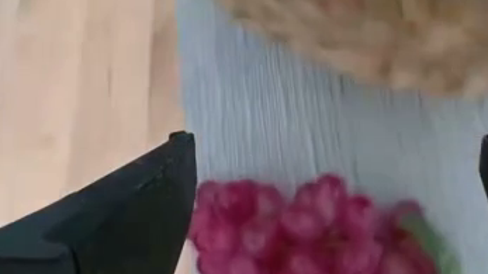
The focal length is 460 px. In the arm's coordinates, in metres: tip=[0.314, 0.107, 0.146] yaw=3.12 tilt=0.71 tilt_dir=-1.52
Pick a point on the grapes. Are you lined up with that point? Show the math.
Grapes: at (312, 236)
Where the gripper would land if lowered straight down: (340, 195)
Gap right in the image ~ -0.013 m
Gap up in the image ~ -0.019 m
Image right, in the arm's axes = (cos(yaw), sin(yaw)) = (cos(3.12), sin(3.12)) = (-1.000, 0.022)
Image up, in the arm's axes = (-sin(yaw), cos(yaw)) = (-0.022, -1.000)
Move = gap right * image right + gap up * image up = -0.013 * (-1.000, 0.022) + (-0.019) * (-0.022, -1.000) = (0.013, 0.019) m
Goal = tip + move = (0.314, 0.107) + (0.013, 0.019) = (0.327, 0.126) m
Distance to move = sqrt(0.013**2 + 0.019**2) = 0.023 m
Lined up (within 0.02 m)? 0.023 >= 0.02, so no
